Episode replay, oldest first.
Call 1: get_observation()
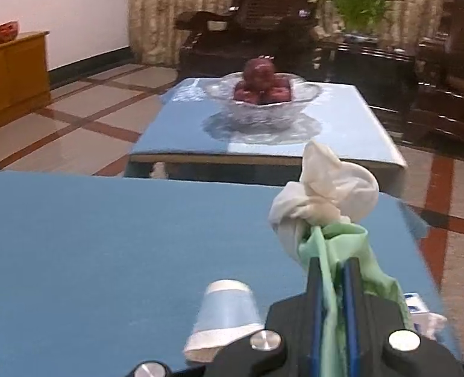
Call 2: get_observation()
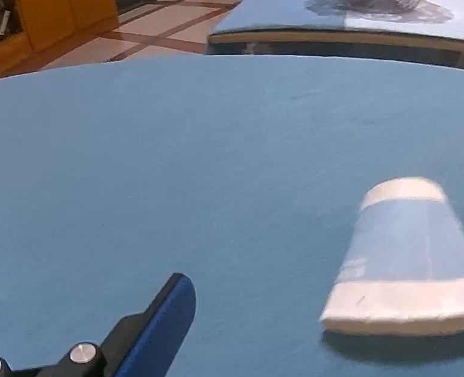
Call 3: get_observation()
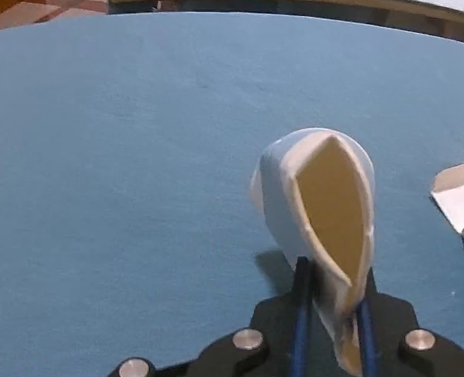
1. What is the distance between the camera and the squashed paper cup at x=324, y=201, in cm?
10 centimetres.
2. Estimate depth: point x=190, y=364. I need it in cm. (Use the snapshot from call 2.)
17 centimetres.
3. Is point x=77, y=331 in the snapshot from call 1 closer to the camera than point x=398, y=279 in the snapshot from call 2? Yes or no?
No.
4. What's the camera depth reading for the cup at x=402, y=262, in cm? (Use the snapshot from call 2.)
15 centimetres.
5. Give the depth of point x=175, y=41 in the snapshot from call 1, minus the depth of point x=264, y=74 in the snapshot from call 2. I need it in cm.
310 centimetres.
